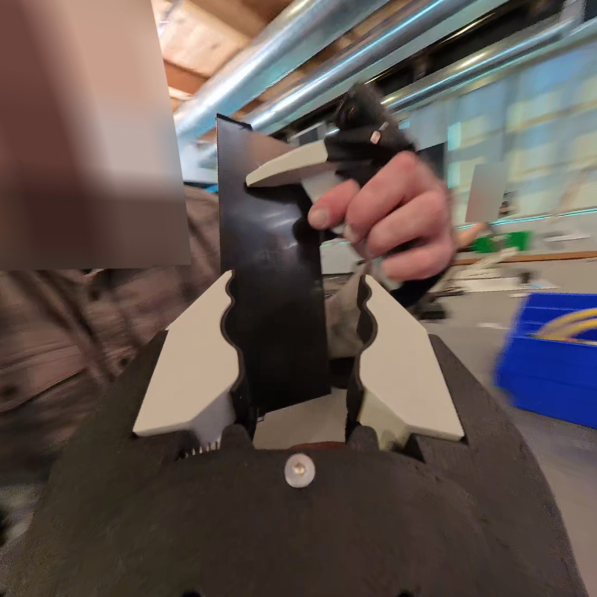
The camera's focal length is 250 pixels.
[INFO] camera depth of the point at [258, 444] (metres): 0.32
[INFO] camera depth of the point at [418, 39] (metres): 2.51
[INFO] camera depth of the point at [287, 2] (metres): 2.71
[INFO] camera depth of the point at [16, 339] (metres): 0.24
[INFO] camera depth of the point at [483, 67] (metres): 3.20
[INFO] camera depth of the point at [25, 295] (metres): 0.25
